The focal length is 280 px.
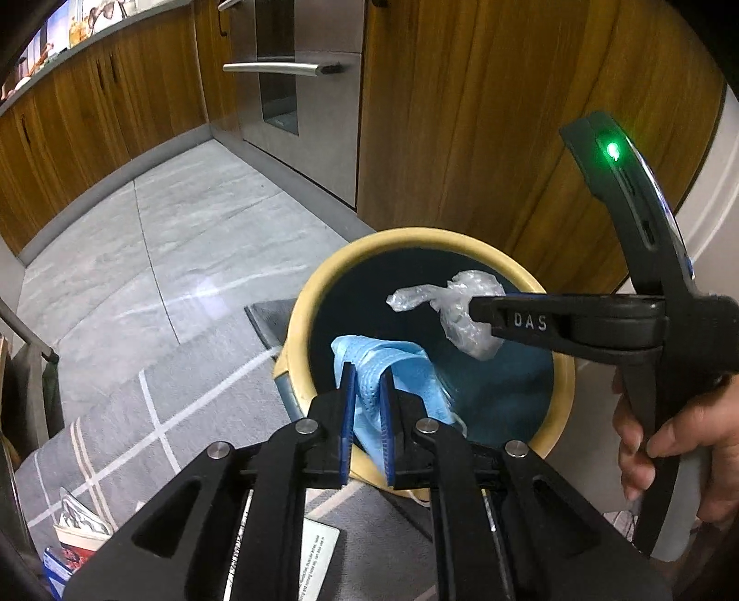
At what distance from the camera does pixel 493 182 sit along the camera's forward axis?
0.971 ft

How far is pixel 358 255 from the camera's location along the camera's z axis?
0.900 feet

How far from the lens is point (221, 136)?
96.5 cm

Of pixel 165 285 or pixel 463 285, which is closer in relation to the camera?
pixel 463 285

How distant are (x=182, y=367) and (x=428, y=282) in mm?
283

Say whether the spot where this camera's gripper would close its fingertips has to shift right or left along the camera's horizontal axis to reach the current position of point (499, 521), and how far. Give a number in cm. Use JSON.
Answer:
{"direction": "right", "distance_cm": 3.2}

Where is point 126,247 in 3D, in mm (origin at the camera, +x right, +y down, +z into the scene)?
(-745, -173, 637)

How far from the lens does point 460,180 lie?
13.03 inches

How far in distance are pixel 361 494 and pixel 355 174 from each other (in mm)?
490

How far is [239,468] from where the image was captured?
0.061 m

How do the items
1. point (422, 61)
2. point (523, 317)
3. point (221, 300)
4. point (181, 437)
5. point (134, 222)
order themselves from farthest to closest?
point (134, 222), point (221, 300), point (422, 61), point (181, 437), point (523, 317)

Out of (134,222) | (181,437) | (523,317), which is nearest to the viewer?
(523,317)

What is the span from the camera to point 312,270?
60.7cm

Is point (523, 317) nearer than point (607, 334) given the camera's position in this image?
No

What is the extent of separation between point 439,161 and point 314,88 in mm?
299

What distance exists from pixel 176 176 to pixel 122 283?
561 mm

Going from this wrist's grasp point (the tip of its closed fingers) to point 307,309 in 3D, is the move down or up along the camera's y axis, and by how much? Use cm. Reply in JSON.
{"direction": "up", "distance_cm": 3.0}

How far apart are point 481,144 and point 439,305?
0.206 metres

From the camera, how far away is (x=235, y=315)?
257 mm

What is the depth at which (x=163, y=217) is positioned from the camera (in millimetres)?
717

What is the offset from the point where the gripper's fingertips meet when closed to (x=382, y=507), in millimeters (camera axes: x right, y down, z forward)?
(12, 115, 38)

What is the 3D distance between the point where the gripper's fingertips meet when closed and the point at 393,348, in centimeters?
2.0

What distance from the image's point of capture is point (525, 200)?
0.275 meters

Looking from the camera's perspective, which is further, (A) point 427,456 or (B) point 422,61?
(B) point 422,61

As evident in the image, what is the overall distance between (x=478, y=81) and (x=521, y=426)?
35.4 cm

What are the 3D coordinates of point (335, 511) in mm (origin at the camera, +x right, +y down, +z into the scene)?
(-22, 152, 166)

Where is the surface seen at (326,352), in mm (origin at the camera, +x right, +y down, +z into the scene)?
(-35, 43, 248)
